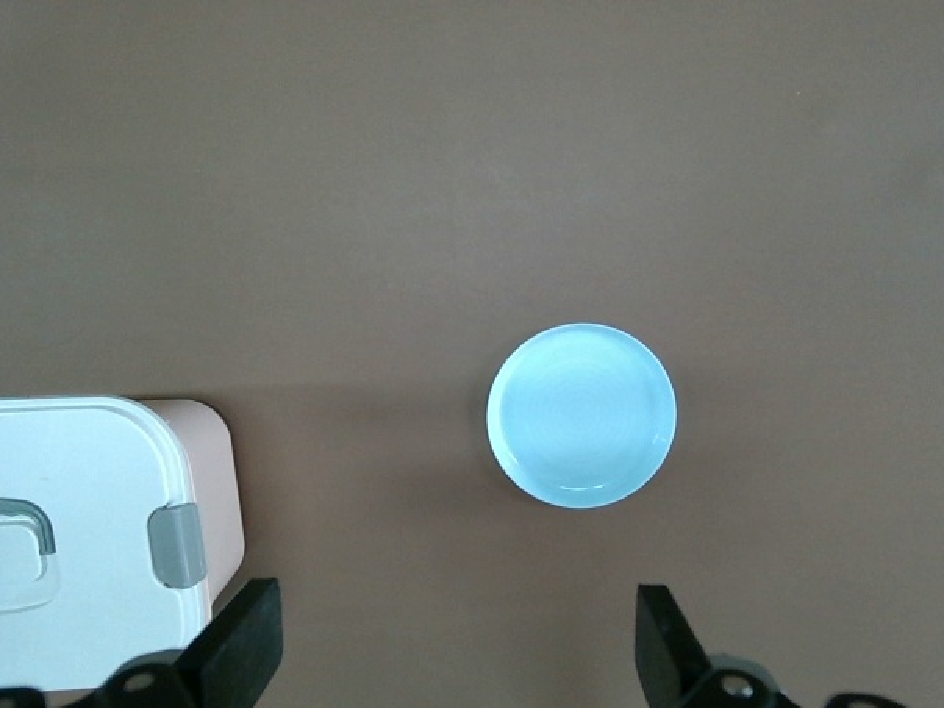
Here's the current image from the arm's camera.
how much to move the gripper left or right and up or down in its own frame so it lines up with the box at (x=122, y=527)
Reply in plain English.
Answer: The alignment correction needed for the box at (x=122, y=527) in the gripper's frame is 28.2 centimeters to the left and 9.1 centimeters down.
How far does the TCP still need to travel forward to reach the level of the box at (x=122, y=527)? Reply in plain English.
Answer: Counting only the direction the gripper points, the box at (x=122, y=527) is ahead of the jaw tips by 29.5 centimeters.
